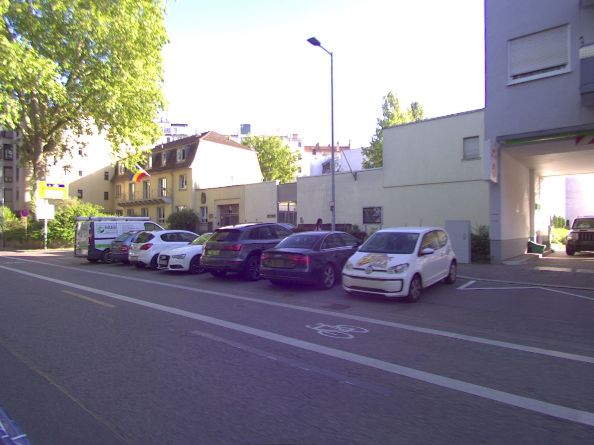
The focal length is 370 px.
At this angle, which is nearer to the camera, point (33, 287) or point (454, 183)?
point (33, 287)

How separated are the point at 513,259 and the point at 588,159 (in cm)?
556

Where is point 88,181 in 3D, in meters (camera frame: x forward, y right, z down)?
(46.67, -26.90, -5.11)

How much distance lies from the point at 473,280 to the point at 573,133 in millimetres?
5106

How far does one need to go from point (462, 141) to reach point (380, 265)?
17.0 metres

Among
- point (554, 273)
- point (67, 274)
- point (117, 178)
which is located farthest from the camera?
point (117, 178)

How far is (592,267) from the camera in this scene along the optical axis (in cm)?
1144

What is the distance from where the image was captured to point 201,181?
3916cm

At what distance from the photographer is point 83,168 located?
46.2 meters

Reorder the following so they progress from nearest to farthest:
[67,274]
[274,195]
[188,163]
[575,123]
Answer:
[575,123], [67,274], [274,195], [188,163]

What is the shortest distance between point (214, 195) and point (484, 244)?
28.0m

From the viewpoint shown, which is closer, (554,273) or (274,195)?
(554,273)

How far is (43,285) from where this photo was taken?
390 inches

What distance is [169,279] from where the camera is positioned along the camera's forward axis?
38.2ft

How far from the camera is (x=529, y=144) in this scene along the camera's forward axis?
38.6 feet

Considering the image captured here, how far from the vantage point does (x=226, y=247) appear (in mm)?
10497

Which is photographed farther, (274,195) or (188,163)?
(188,163)

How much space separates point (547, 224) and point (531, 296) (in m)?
12.7

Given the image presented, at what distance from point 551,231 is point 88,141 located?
4960 centimetres

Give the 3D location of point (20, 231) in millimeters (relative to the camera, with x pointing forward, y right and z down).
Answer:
(29333, -22556, 704)

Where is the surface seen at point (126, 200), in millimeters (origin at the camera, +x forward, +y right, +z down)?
(47041, -22086, -2816)

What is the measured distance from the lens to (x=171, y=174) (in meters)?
40.5

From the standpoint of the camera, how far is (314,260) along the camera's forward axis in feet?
29.4
